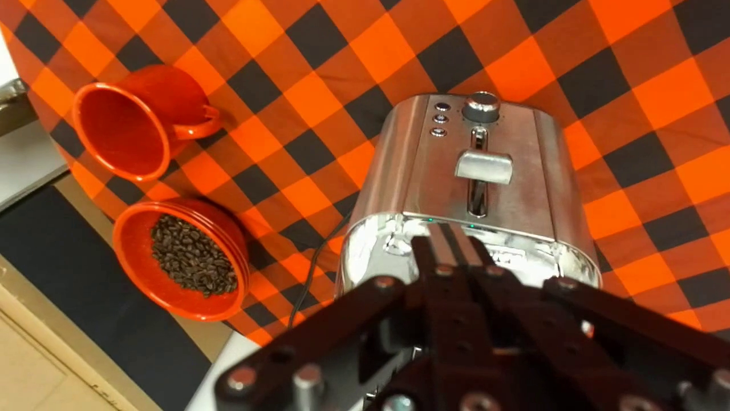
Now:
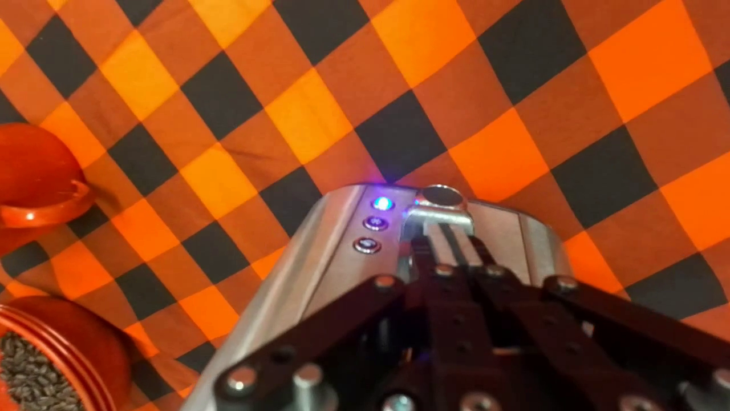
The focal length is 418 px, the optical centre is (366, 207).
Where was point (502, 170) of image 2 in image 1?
[523, 81]
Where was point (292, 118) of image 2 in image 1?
[370, 50]
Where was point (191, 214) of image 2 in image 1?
[291, 125]
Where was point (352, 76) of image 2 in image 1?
[415, 17]
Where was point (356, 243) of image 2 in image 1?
[432, 136]
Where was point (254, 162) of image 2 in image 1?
[341, 84]
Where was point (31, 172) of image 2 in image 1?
[184, 101]
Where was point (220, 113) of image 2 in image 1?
[315, 49]
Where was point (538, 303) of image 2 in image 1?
on the gripper
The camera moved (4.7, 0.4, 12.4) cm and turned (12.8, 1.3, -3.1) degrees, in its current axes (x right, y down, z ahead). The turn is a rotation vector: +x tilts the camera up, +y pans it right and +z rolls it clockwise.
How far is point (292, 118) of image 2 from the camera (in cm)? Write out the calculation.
Same point in image 1: (370, 50)
Lens distortion: small
With the camera's turn undone = (370, 50) rotated by (-12.8, -1.3, 3.1) degrees = (366, 150)
Parallax in x = 366 - 292 = 74 px
Pixels from centre = 366 - 366 = 0 px
Depth = (focal length × move right - pixels from centre × move ahead) / parallax = (418 × 4.7 - 0 × 12.4) / 74 = (1964.6 - 0) / 74 = 1964.6 / 74 = 26.5 cm
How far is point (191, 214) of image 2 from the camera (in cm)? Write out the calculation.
Same point in image 1: (291, 125)
Lens distortion: small
With the camera's turn undone = (291, 125) rotated by (-12.8, -1.3, 3.1) degrees = (285, 215)
Parallax in x = 285 - 191 = 94 px
Pixels from centre = 285 - 366 = -81 px
Depth = (focal length × move right - pixels from centre × move ahead) / parallax = (418 × 4.7 - (-81) × 12.4) / 94 = (1964.6 - (-1004.4)) / 94 = 2969 / 94 = 31.6 cm
